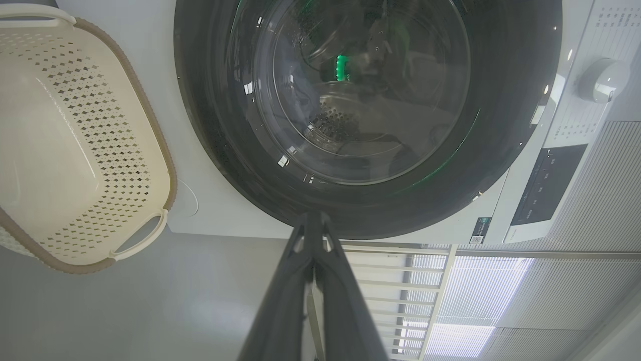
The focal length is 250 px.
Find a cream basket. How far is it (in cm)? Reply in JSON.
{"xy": [70, 146], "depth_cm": 37.3}
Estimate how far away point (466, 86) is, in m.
0.296
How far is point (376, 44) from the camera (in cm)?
32.7
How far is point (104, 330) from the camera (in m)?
0.398
